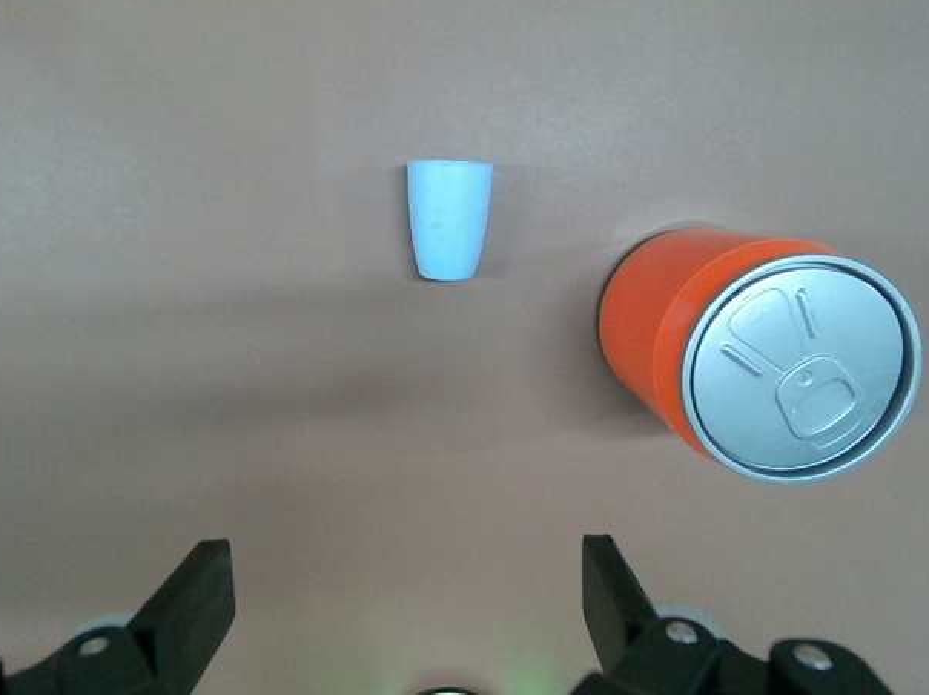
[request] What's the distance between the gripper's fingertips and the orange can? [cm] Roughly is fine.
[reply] Close to 34 centimeters.
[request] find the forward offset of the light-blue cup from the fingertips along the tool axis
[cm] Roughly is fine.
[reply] Roughly 37 centimeters ahead of the tips.
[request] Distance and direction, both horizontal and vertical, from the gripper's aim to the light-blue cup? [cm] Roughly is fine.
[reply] 2 centimeters right and 14 centimeters up to line up with the light-blue cup.
